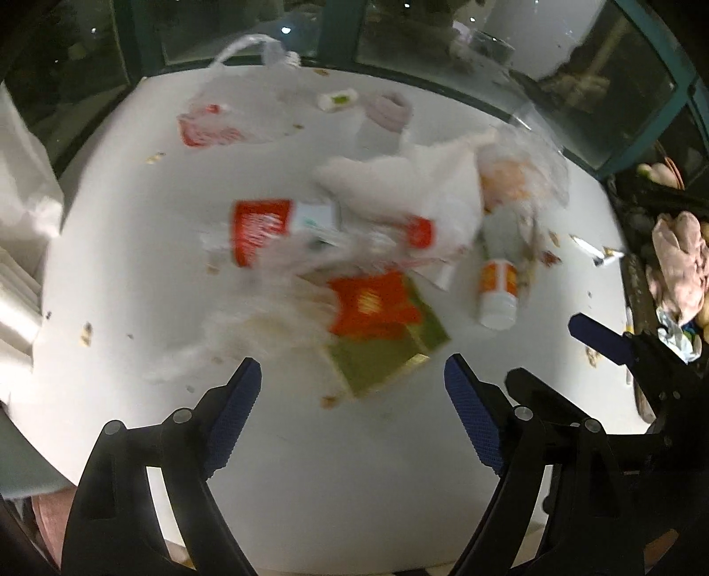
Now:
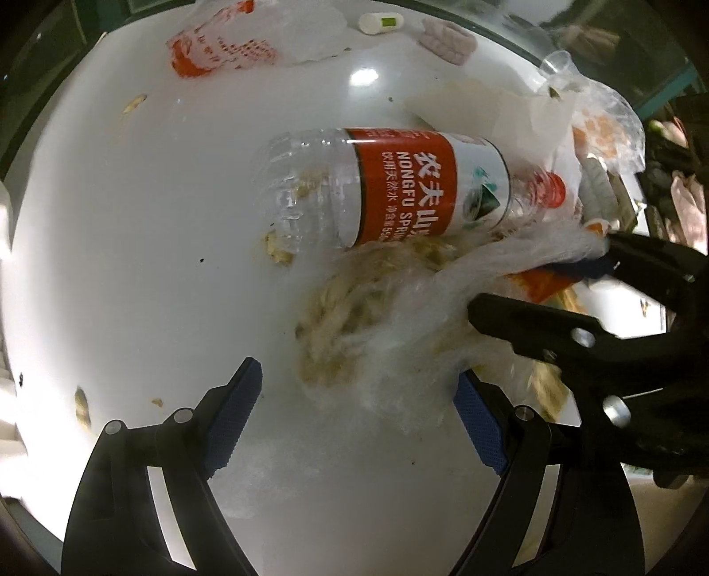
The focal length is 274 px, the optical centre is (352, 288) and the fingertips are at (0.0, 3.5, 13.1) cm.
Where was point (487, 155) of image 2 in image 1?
[321, 211]
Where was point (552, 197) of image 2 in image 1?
[419, 238]
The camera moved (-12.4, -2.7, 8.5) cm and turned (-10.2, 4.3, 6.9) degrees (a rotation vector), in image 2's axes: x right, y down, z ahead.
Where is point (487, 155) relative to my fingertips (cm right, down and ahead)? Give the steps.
Same point in image 1: (321, 211)
Lens distortion: too large to triangulate
Estimated depth ≈ 12.1 cm
Right of the camera ≈ 7.2 cm
Down from the camera ≈ -7.1 cm
Offset = (right, down, depth) − fingertips = (7.2, -7.1, 12.1) − (0.0, 3.5, 13.1) = (7.2, -10.6, -1.0) cm
Between the fingers? no
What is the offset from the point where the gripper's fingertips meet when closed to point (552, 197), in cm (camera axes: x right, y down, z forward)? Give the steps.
Same point in image 1: (419, 238)
Lens distortion: too large to triangulate
Estimated depth ≈ 16.0 cm
Right of the camera ≈ 15.5 cm
Down from the camera ≈ -7.0 cm
Offset = (right, down, depth) − fingertips = (15.5, -7.0, 16.0) − (0.0, 3.5, 13.1) = (15.5, -10.5, 2.9) cm
Between the fingers? no
